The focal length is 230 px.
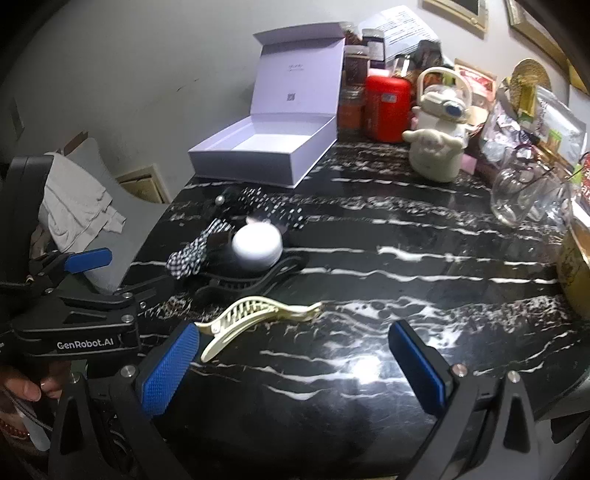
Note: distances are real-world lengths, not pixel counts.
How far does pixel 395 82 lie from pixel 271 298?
479mm

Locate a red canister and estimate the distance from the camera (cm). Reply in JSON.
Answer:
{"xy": [387, 103], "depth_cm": 36.7}

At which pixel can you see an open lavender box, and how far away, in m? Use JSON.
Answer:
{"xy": [266, 151], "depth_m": 0.306}

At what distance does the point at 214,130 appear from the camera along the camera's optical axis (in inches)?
26.61

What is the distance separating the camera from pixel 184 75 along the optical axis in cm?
51.3

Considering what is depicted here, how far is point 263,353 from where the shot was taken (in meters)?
0.178

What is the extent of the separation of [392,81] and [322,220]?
36.5 centimetres

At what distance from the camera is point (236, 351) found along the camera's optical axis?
181 mm

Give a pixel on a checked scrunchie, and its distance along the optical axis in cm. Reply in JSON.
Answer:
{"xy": [190, 253], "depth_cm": 22.9}

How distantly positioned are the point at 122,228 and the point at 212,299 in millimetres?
812

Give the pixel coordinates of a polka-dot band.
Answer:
[275,211]

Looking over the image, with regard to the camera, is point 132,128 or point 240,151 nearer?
point 240,151

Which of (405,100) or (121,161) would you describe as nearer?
(405,100)

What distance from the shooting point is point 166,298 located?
0.482 feet

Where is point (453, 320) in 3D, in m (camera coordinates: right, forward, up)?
(0.154, 0.172, -0.063)

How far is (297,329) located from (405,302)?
105 mm

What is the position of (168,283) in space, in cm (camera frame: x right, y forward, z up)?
(-9.2, 14.8, -2.1)

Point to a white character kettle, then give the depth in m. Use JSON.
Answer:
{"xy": [439, 148], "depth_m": 0.258}

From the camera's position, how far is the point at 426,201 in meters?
0.292

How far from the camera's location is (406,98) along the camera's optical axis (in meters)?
0.354

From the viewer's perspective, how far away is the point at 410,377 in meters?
0.080

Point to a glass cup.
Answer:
(531, 196)

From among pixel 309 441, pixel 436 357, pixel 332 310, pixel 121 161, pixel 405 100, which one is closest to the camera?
pixel 436 357
